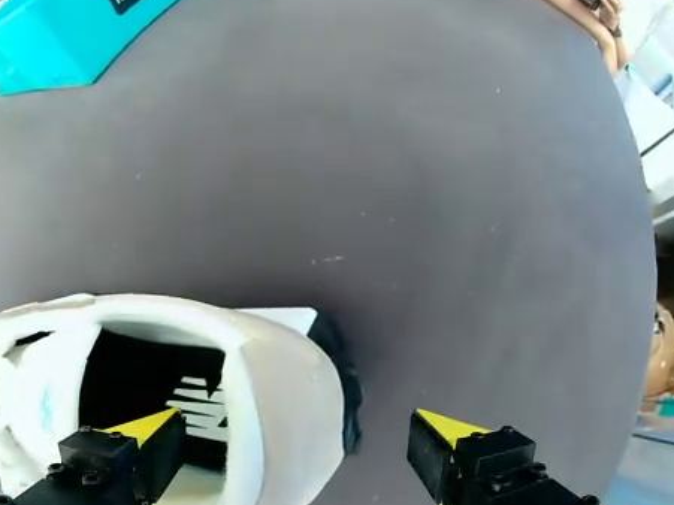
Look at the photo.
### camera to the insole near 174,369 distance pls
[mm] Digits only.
125

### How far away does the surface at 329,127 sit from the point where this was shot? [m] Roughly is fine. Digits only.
0.22

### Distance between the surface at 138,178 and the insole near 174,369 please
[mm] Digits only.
151

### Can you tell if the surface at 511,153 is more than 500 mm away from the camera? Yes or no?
no

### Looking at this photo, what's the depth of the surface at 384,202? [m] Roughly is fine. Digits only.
0.20

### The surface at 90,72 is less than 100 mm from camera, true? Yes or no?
no

